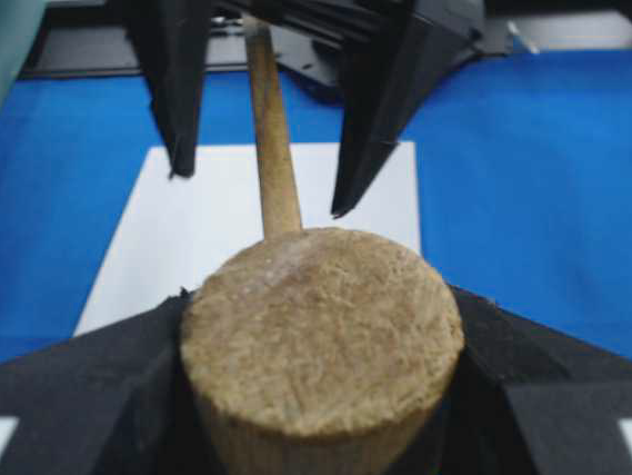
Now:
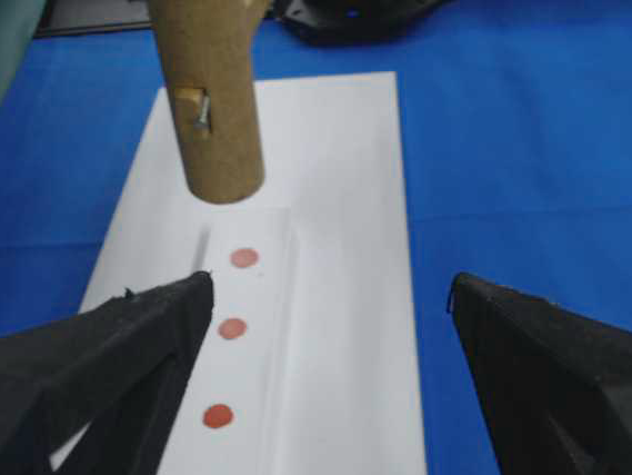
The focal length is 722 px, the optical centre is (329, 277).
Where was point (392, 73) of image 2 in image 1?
[411, 144]
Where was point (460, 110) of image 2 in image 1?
[487, 189]
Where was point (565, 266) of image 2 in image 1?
hidden
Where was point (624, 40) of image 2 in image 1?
out of view
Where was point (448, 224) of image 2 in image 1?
hidden
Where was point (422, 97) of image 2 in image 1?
[444, 171]
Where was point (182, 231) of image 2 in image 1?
hidden
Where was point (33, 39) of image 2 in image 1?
[17, 81]
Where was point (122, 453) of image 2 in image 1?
on the gripper
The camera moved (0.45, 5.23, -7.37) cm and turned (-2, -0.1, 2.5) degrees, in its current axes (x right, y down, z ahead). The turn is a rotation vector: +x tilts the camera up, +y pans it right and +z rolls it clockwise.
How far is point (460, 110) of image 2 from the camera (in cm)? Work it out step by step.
Same point in image 1: (487, 189)
Lens distortion: small
With the camera's turn undone = (487, 189) rotated by (2, 0.1, -2.5) degrees = (485, 156)
Disparity in y = 156 - 110 = 46 px
Pixels from centre = 156 - 277 = -121 px
Depth = (focal length · move down - pixels from centre · move ahead) / disparity = (722 · 5.23 - (-121) · (-7.37)) / 46 = (3776.06 - 891.77) / 46 = 2884.29 / 46 = 62.7 cm
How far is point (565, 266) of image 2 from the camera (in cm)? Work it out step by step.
Same point in image 1: hidden, so can't triangulate
Depth ≈ 48.4 cm
